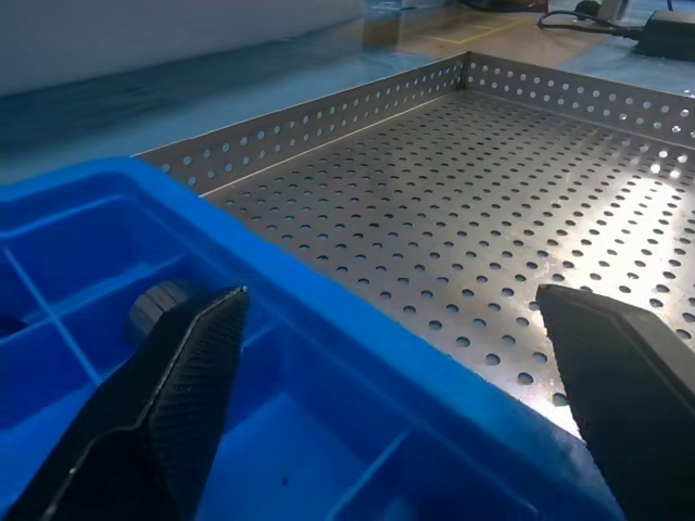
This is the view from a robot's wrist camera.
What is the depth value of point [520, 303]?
about 20.5 cm
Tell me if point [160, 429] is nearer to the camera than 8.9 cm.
yep
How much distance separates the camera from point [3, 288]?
about 16.6 cm
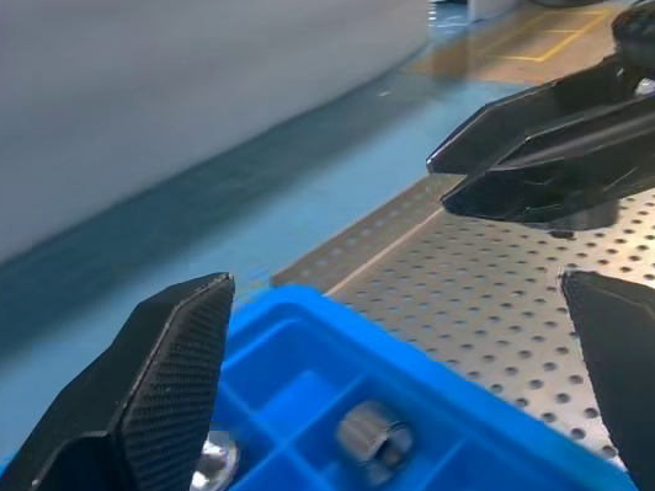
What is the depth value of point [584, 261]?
about 32.4 cm
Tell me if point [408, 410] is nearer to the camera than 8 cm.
nope
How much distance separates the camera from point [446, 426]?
about 19.5 cm
